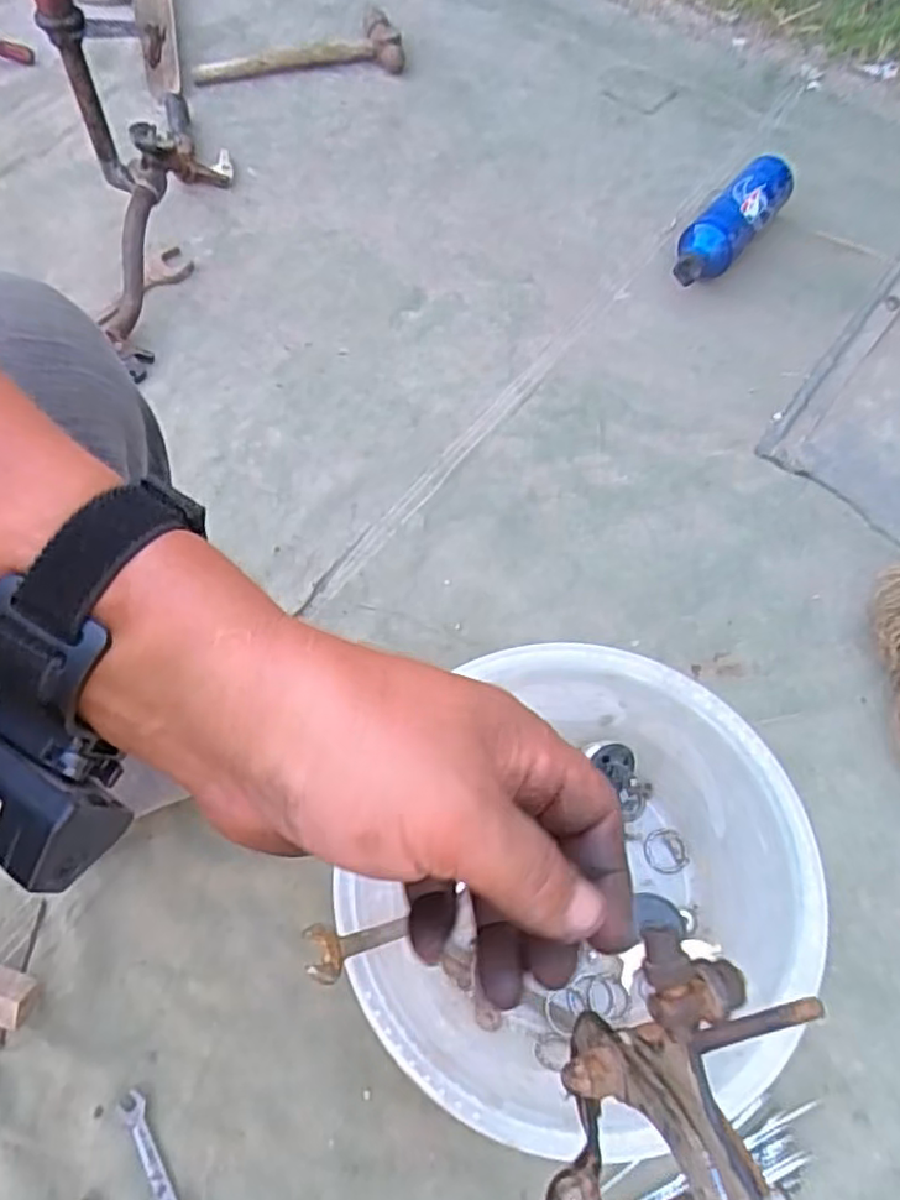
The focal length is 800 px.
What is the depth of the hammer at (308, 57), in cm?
114.8
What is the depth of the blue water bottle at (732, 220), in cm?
94.3
